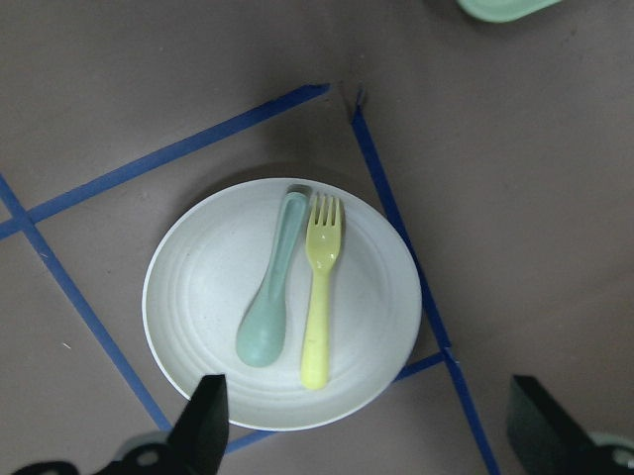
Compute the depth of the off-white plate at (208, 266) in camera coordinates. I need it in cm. 31.2
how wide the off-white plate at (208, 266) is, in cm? 19.8
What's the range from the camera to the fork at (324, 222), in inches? 12.0
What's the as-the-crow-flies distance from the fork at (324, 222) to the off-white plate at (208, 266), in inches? 3.3
